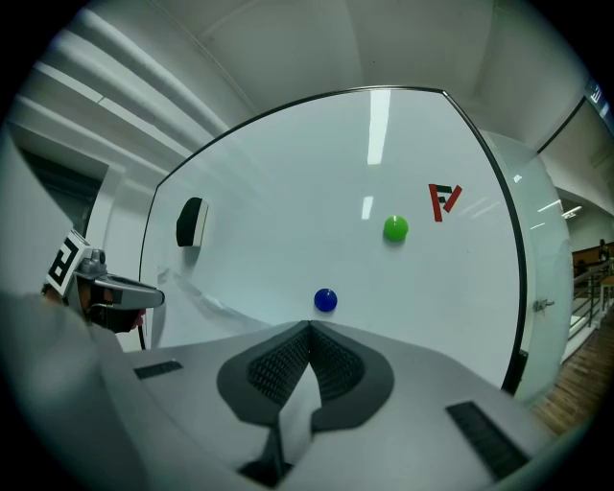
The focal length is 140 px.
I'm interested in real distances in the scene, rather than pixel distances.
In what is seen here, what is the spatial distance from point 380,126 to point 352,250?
23.6 centimetres

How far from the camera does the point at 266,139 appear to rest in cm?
27.7

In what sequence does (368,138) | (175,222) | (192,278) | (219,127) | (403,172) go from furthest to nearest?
(219,127)
(175,222)
(192,278)
(368,138)
(403,172)

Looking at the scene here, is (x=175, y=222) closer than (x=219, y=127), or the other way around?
(x=175, y=222)

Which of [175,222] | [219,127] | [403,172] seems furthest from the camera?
[219,127]

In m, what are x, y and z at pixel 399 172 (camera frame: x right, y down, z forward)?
(0.134, -0.110, 0.181)

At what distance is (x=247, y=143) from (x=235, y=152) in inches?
1.49

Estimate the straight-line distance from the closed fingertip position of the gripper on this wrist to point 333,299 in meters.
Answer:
0.08

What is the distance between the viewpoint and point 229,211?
267 mm

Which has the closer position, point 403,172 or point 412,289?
point 412,289

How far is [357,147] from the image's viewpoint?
20.8cm

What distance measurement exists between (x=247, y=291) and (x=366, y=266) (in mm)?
188

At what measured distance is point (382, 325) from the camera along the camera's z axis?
6.14 inches

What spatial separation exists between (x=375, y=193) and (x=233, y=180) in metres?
0.28

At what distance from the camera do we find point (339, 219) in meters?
0.20

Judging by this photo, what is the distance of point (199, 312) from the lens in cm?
25.4

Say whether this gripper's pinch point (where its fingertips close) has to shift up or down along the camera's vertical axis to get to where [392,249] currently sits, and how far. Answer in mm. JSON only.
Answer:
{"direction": "up", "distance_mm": 49}

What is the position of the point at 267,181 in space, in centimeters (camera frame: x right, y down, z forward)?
(-7.7, -12.0, 24.9)

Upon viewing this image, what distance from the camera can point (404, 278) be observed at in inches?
6.23

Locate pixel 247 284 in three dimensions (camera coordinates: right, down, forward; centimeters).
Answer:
(-10.2, 6.3, 22.4)

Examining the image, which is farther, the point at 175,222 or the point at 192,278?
the point at 175,222

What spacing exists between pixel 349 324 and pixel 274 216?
194 millimetres

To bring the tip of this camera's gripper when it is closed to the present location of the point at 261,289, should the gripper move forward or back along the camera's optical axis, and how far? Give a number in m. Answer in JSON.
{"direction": "forward", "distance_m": 0.108}

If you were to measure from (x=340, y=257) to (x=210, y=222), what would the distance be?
283 mm

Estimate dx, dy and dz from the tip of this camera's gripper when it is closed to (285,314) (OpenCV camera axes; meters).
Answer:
(-0.027, 0.045, 0.090)

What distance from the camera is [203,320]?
24.6 cm

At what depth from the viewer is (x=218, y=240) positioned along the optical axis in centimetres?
26.4
